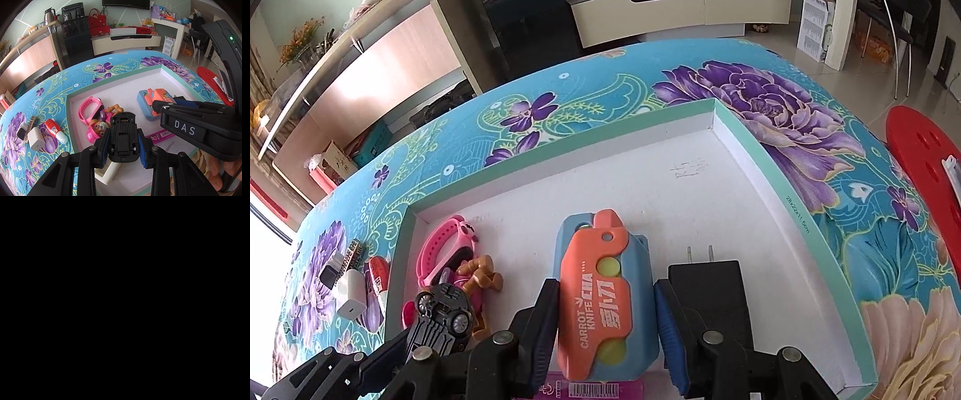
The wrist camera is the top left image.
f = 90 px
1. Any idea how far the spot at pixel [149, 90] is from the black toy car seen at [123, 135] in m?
0.130
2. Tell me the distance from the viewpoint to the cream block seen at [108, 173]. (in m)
0.097
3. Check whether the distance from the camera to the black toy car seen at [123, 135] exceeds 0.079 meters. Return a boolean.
True
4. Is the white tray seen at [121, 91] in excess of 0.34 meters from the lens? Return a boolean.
False
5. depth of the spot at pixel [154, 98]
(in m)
0.164
